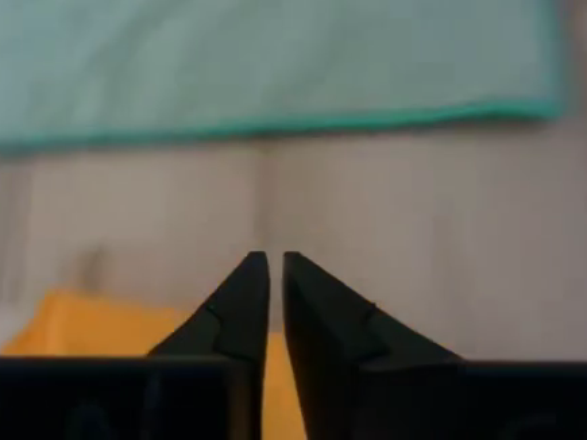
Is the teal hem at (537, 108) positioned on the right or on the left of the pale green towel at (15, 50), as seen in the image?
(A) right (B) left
(A) right
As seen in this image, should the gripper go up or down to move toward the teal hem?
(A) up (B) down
(A) up
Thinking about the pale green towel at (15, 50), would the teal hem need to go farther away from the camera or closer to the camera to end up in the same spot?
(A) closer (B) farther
(B) farther
